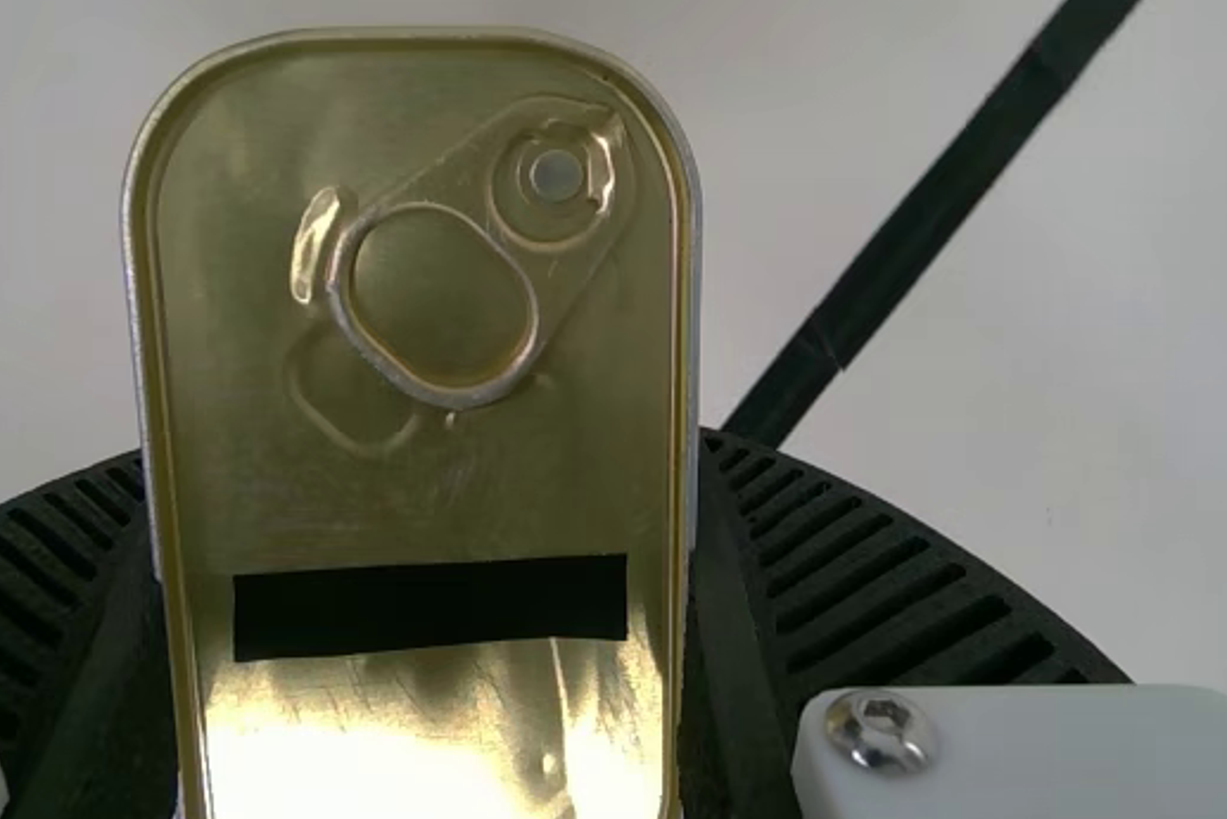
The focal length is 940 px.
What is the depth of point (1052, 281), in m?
0.279
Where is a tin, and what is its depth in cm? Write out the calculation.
Location: (430, 725)
Opposite edges: (148, 496), (694, 496)
Apparent size = 694 − 148 = 546 px
Real size ≈ 5.5 cm
Distance = focal length × real size / apparent size = 940 × 5.5 / 546 = 9.5 cm
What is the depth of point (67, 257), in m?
0.233
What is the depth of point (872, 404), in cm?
27.5
